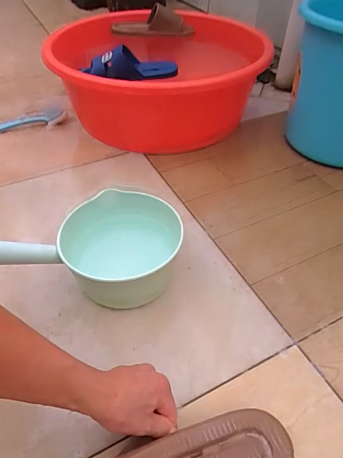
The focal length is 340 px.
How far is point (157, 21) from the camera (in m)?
0.974
